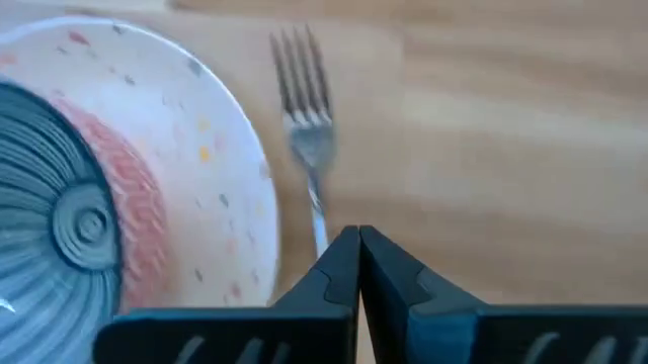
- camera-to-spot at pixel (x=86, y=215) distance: 6.3 inches.
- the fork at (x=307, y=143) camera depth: 6.2 inches.
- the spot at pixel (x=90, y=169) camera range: 6.3 inches.
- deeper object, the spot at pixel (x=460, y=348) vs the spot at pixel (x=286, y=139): The spot at pixel (x=286, y=139).
